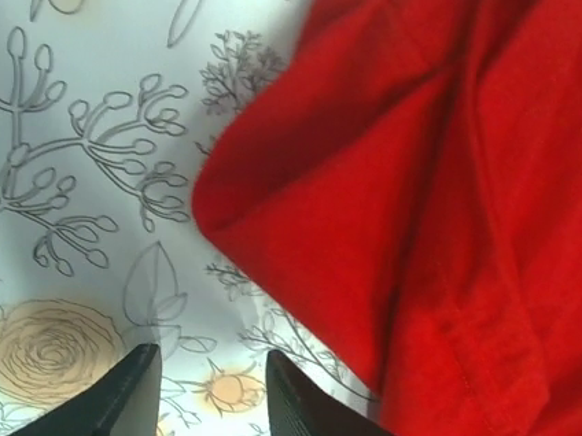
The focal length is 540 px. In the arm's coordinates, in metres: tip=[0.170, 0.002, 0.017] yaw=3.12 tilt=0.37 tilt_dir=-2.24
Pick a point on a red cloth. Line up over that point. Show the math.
Red cloth: pixel (438, 188)
Going straight down, the gripper lands at: (203, 345)
Offset right in the image: about 0.057 m
Offset up in the image: about 0.047 m
Image right, in the arm's axes = (cos(yaw), sin(yaw)) = (cos(3.12), sin(3.12)) = (-1.000, 0.022)
Image up, in the arm's axes = (-sin(yaw), cos(yaw)) = (-0.022, -1.000)
Move = offset right * image right + offset up * image up = 0.057 * (-1.000, 0.022) + 0.047 * (-0.022, -1.000) = (-0.058, -0.046) m
Target = tip + move = (0.170, 0.002) + (-0.058, -0.046) = (0.112, -0.044) m
Length of the move = sqrt((-0.058)^2 + (-0.046)^2) = 0.074 m
Lined up to begin with (within 0.02 m)? 0.074 >= 0.02, so no
